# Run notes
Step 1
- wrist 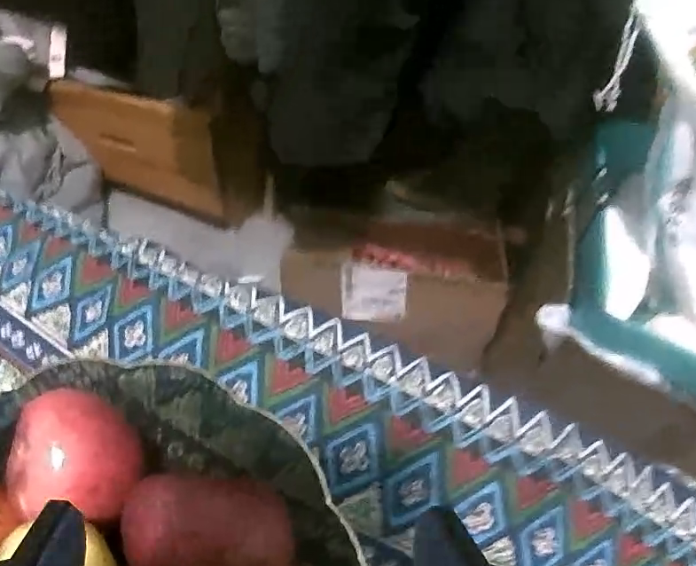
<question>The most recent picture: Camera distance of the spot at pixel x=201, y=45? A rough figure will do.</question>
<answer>49 cm.</answer>
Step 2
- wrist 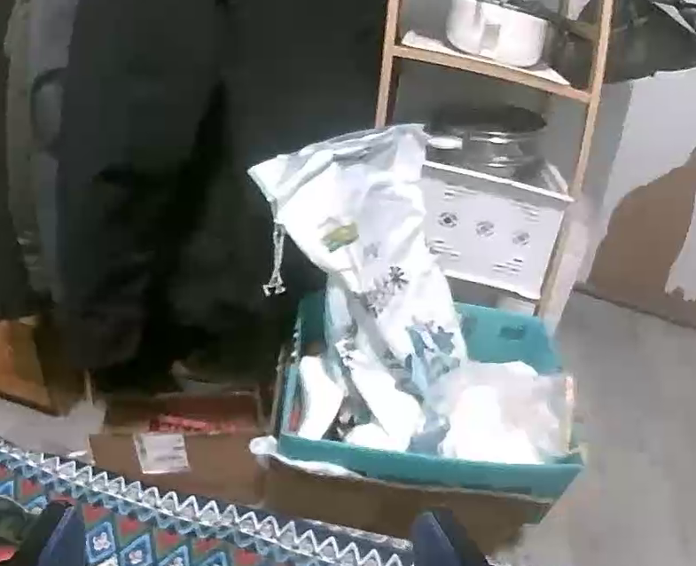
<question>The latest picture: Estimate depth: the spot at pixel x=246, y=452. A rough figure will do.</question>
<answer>78 cm.</answer>
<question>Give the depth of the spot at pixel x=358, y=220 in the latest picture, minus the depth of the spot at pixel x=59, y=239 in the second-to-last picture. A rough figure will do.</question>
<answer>27 cm.</answer>
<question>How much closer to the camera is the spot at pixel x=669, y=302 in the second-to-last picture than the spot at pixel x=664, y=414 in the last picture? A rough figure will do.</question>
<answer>80 cm.</answer>
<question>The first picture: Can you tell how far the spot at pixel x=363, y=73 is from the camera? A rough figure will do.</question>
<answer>43 cm.</answer>
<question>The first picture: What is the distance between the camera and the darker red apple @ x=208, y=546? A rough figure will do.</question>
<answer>18 cm.</answer>
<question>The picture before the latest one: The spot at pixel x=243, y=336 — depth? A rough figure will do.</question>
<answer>30 cm.</answer>
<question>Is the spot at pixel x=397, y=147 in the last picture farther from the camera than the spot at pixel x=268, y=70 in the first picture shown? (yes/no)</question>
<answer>Yes.</answer>
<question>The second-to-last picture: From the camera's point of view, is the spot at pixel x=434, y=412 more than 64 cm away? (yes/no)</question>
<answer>No.</answer>
